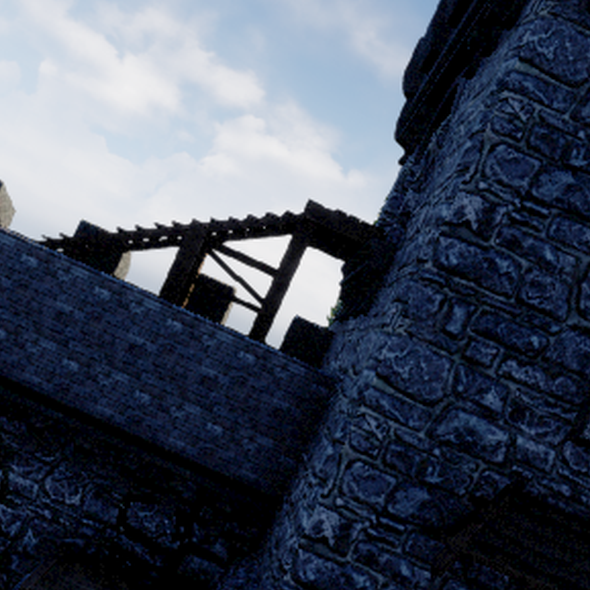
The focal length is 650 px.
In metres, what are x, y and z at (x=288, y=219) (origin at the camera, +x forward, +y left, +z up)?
(13.63, 0.15, 1.49)

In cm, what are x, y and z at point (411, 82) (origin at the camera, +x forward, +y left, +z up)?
(1981, -332, 604)

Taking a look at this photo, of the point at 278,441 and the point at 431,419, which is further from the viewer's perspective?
the point at 278,441

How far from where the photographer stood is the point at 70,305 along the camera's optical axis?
40.2 ft

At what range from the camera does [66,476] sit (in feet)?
41.0

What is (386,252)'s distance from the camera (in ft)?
40.1

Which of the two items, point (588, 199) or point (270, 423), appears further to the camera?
point (270, 423)

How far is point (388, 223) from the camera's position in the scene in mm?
16035

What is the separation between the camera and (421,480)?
9268mm

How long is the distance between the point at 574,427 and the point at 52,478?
9.50 meters

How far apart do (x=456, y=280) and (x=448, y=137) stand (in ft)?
13.2

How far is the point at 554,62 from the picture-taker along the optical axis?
32.2ft

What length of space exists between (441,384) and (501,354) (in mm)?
949

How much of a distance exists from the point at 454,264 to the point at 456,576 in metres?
4.48

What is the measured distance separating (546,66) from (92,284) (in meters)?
8.37

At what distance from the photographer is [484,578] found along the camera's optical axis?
9204 millimetres

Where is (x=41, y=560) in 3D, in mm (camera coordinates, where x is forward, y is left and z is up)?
(12336, 5056, -5314)

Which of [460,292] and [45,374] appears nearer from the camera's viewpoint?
[460,292]

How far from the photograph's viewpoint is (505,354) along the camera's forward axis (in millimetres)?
9466

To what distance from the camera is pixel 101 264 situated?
653 inches

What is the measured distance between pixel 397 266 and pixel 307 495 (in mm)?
4189
